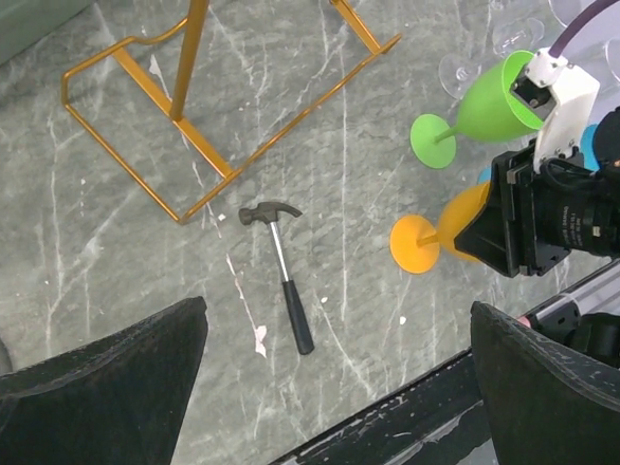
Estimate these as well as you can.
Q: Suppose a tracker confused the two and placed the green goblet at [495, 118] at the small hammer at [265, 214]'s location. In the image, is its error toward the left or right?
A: left
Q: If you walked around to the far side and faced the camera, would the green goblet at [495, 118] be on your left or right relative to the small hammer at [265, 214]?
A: left
